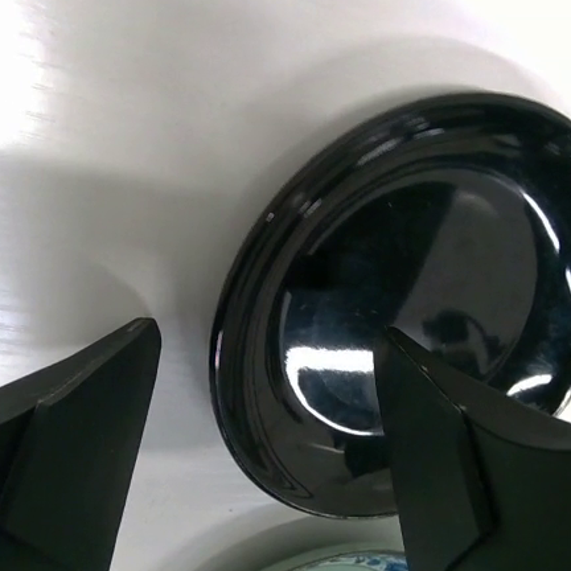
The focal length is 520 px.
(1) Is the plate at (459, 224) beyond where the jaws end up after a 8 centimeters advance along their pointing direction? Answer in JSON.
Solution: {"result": false}
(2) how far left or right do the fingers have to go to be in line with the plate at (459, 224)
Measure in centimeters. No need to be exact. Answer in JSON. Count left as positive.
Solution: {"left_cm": -6}
